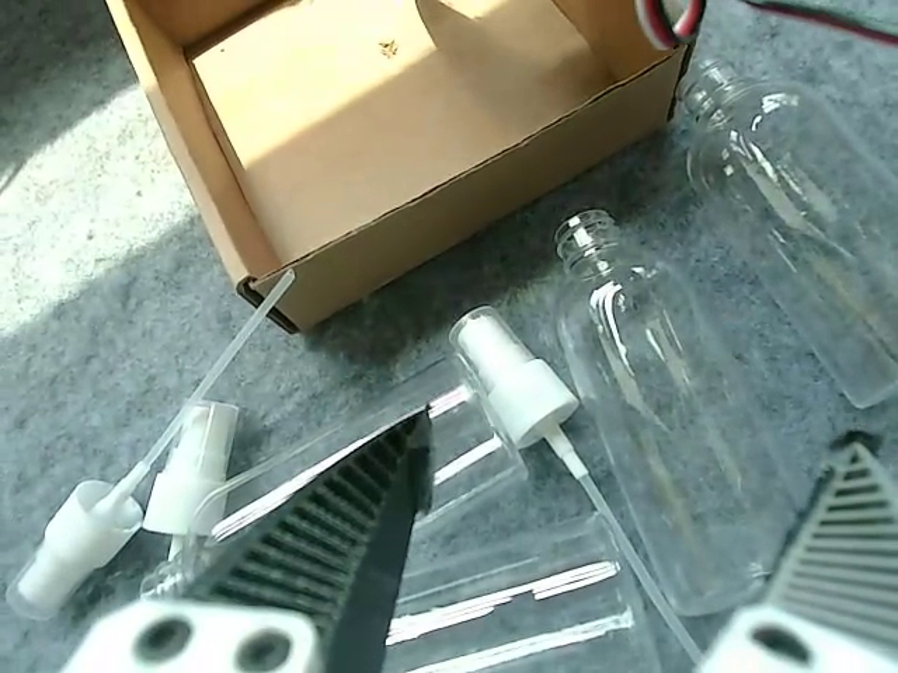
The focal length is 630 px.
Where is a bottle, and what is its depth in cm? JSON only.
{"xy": [803, 196], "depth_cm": 20.3}
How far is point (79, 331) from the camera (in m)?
0.238
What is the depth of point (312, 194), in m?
0.237
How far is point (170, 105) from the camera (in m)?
0.212
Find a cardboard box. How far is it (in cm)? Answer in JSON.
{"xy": [347, 136], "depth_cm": 24.3}
